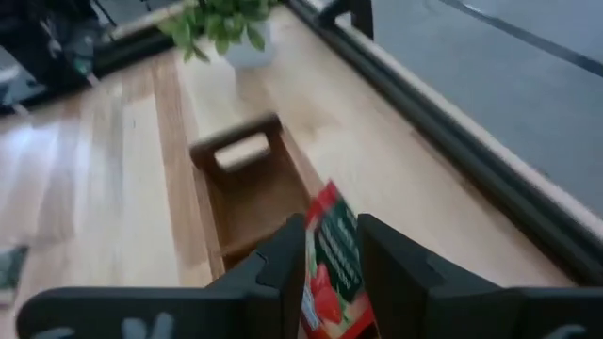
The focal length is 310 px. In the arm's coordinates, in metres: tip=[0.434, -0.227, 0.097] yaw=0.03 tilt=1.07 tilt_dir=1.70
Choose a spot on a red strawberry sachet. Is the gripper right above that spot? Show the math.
Red strawberry sachet: pixel (335, 305)
Going straight down, the gripper lands at: (342, 272)
Error right in the image ≈ -0.004 m
Error up in the image ≈ -0.012 m
Image right, in the arm's axes = (cos(yaw), sin(yaw)) = (cos(0.03), sin(0.03)) = (1.000, 0.030)
Image up, in the arm's axes = (-sin(yaw), cos(yaw)) = (-0.030, 1.000)
Move = error right × image right + error up × image up = -0.004 × (1.000, 0.030) + (-0.012) × (-0.030, 1.000) = (-0.004, -0.012) m
Target = tip + move = (0.434, -0.227) + (-0.004, -0.012) = (0.430, -0.239) m
Distance to move = √((-0.004)² + (-0.012)²) = 0.013 m
Lined up (within 0.02 m)? 0.013 < 0.02, so yes
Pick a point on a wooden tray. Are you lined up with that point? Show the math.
Wooden tray: pixel (254, 192)
Going straight down, the gripper lands at: (342, 272)
Error right in the image ≈ -0.070 m
Error up in the image ≈ 0.096 m
Image right, in the arm's axes = (cos(yaw), sin(yaw)) = (cos(0.03), sin(0.03)) = (1.000, 0.030)
Image up, in the arm's axes = (-sin(yaw), cos(yaw)) = (-0.030, 1.000)
Move = error right × image right + error up × image up = -0.070 × (1.000, 0.030) + 0.096 × (-0.030, 1.000) = (-0.073, 0.094) m
Target = tip + move = (0.434, -0.227) + (-0.073, 0.094) = (0.361, -0.133) m
Distance to move = √((-0.073)² + 0.094²) = 0.119 m
Lined up (within 0.02 m)? 0.119 ≥ 0.02, so no
